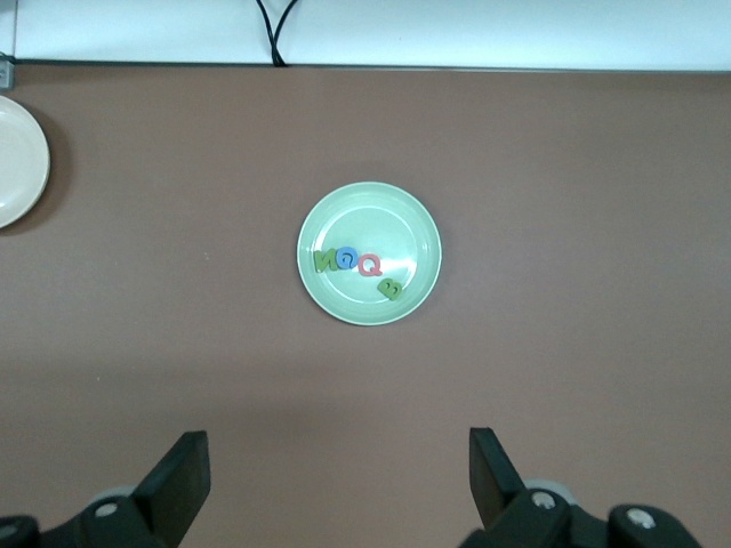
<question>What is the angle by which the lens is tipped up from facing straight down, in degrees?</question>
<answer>5°.</answer>
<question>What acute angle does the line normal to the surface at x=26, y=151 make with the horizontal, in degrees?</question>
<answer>82°.</answer>
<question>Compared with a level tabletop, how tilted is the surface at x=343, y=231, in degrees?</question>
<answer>2°.</answer>
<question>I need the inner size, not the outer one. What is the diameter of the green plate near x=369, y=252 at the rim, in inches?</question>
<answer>7 in.</answer>
